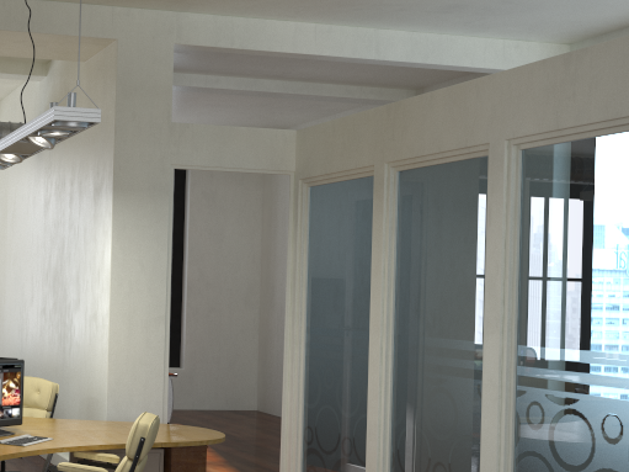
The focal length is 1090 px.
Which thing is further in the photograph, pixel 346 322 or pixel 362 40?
pixel 362 40

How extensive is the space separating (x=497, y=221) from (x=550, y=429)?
1.42 meters

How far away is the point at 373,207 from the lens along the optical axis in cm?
943

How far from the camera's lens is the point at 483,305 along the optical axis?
825 centimetres

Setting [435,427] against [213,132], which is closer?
[435,427]

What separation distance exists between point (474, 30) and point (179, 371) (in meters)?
8.10

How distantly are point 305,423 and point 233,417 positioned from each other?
654 cm

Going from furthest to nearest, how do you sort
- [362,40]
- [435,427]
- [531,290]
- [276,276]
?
[276,276]
[362,40]
[435,427]
[531,290]

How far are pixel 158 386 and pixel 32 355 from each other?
2.98 meters

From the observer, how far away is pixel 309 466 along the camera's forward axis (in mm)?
10319

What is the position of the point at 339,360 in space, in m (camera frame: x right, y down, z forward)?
(0.20, 1.08, 9.96)

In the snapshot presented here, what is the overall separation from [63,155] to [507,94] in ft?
16.9

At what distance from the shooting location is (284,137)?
10.7 m

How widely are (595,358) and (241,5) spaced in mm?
4557

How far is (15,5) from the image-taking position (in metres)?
9.49

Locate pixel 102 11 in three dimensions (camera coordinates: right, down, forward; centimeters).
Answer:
(-187, -204, 987)

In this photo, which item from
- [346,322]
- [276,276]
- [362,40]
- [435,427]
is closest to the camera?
[435,427]

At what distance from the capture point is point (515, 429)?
7882 millimetres

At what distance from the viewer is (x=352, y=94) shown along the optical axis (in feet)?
46.2

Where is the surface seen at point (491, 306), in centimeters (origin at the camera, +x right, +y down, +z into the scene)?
(114, 48, 804)

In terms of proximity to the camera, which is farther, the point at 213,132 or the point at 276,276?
the point at 276,276

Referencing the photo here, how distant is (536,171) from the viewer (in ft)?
25.8

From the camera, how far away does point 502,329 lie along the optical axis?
7.96m
